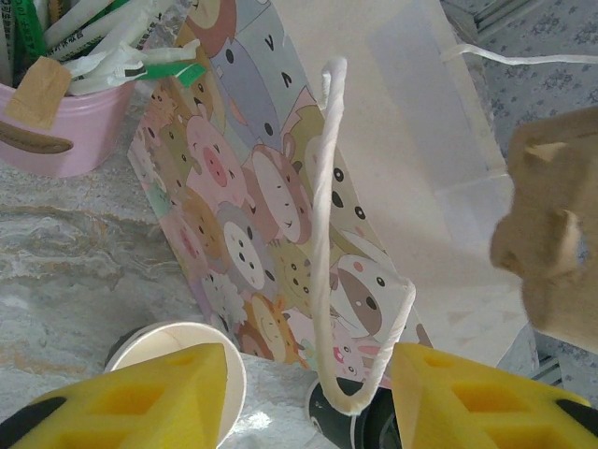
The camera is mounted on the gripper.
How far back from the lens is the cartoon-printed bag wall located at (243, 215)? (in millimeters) 219 millimeters.
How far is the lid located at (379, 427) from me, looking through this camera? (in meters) 0.312 meters.
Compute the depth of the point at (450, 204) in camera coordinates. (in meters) 0.237 meters.
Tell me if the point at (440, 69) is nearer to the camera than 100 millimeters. No.
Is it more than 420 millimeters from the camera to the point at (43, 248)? No.
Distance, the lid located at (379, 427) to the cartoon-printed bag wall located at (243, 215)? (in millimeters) 225 millimeters.
